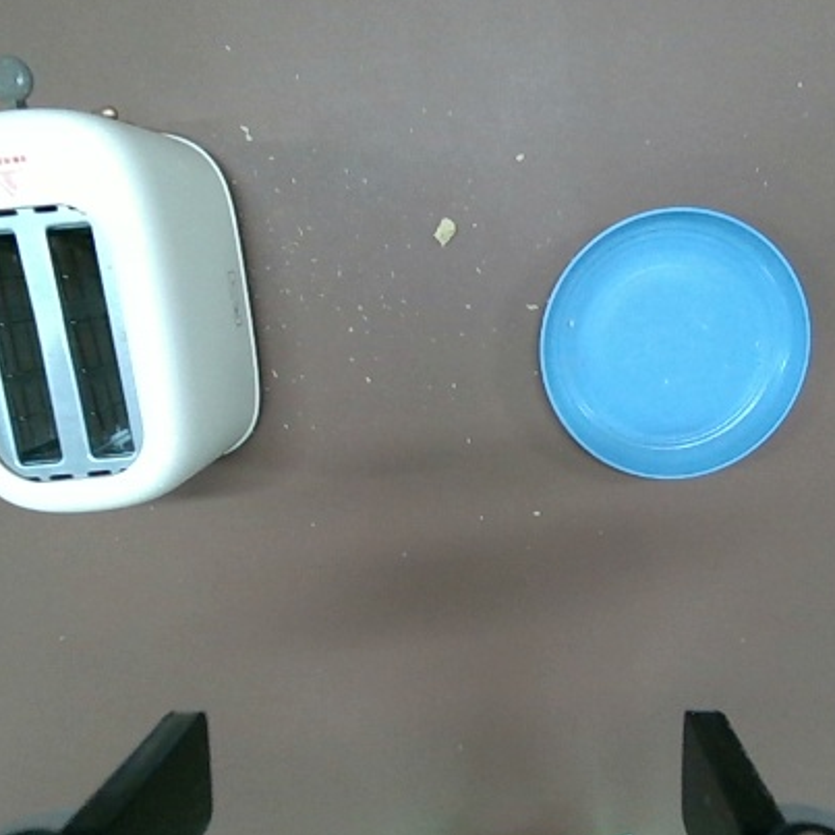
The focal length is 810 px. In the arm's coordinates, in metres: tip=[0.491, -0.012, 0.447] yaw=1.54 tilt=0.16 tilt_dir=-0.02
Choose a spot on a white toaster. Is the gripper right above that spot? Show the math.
White toaster: at (94, 355)
Spot straight below the gripper: (484, 362)
Error right in the image ~ -0.226 m
Error up in the image ~ 0.032 m
Image right, in the arm's axes = (cos(yaw), sin(yaw)) = (cos(1.54), sin(1.54)) = (0.031, 1.000)
Image up, in the arm's axes = (-sin(yaw), cos(yaw)) = (-1.000, 0.031)
Move = error right * image right + error up * image up = -0.226 * (0.031, 1.000) + 0.032 * (-1.000, 0.031) = (-0.039, -0.225) m
New position = tip + move = (0.491, -0.012) + (-0.039, -0.225) = (0.452, -0.237) m
Distance to move = sqrt((-0.039)**2 + (-0.225)**2) = 0.228 m
Lined up (within 0.02 m)? 0.228 >= 0.02, so no
